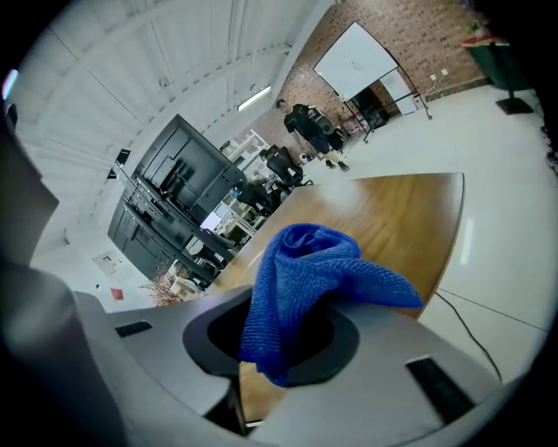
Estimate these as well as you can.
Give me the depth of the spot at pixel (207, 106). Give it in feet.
around 6.9 ft
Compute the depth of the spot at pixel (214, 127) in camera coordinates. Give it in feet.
around 9.9 ft
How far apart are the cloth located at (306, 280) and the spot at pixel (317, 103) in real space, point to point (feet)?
around 13.7 ft
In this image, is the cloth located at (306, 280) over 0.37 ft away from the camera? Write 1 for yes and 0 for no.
0
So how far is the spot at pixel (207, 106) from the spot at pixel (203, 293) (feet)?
around 11.3 ft
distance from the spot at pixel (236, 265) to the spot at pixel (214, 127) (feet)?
around 13.4 ft
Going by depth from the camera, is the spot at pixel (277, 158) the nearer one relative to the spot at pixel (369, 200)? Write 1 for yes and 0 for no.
0
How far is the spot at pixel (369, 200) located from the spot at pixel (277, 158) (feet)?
around 7.5 ft
